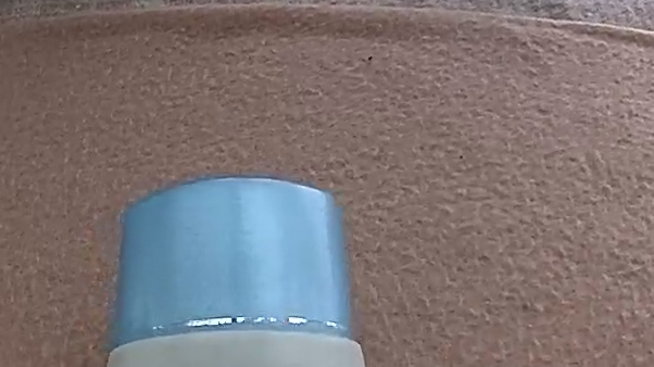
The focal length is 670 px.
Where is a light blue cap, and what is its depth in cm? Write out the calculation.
Pixel: (216, 252)
Edges: (119, 264), (345, 254)
Size in the image = sqrt((345 - 119)^2 + (264 - 254)^2) = 226 px
Actual size ≈ 4.0 cm
Distance from the camera = focal length * actual size / size in the image = 670 * 4.0 / 226 = 11.9 cm
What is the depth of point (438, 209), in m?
0.161
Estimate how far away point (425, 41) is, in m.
0.189
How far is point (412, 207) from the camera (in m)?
0.162
